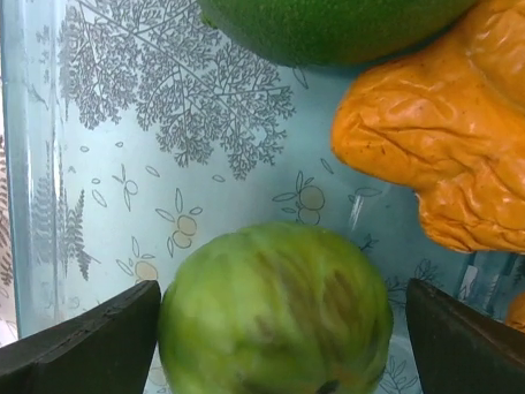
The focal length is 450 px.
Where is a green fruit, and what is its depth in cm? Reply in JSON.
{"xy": [275, 320], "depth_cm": 11.6}
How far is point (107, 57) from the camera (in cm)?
18.7
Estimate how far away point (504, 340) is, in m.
0.09
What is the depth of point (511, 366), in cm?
8.0
